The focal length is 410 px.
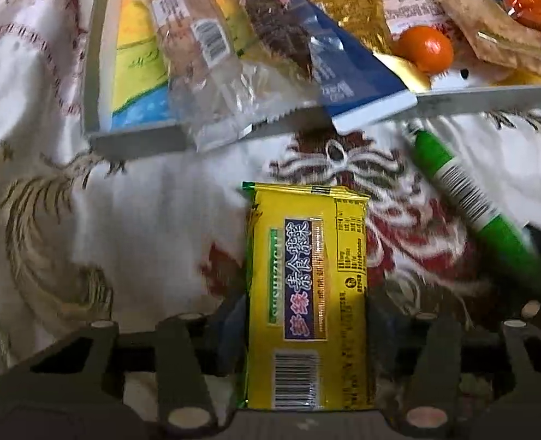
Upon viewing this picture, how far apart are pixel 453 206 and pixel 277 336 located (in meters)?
0.117

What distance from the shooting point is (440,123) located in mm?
221

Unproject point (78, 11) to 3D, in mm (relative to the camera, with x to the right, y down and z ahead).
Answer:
(-141, -145, 239)

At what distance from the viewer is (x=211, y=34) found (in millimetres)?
190

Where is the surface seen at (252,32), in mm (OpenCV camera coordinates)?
(-11, -96, 194)

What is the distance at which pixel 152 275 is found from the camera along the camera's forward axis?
0.181 meters

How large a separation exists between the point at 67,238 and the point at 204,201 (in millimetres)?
74

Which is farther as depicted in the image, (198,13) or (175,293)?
(198,13)

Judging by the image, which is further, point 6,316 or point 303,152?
point 303,152

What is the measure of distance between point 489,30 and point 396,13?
0.226 feet

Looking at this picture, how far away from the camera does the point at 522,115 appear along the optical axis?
0.724ft

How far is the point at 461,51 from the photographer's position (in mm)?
227

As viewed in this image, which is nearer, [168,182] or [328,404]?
[328,404]

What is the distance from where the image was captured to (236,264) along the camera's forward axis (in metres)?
0.180

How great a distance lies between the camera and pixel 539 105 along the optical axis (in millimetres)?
218

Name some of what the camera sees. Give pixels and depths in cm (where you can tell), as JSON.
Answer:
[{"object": "flowered satin bedspread", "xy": [6, 178], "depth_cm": 16.0}, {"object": "blue wrapper", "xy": [361, 85], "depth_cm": 18.6}, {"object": "clear wrapper", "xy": [219, 107]}, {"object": "yellow snack packet", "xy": [309, 293], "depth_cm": 15.1}, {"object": "grey tray", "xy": [131, 145], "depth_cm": 20.4}, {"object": "small orange fruit", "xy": [426, 50], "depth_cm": 20.2}]

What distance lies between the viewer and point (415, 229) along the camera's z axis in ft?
0.626

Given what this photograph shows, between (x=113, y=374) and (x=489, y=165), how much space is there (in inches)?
8.50
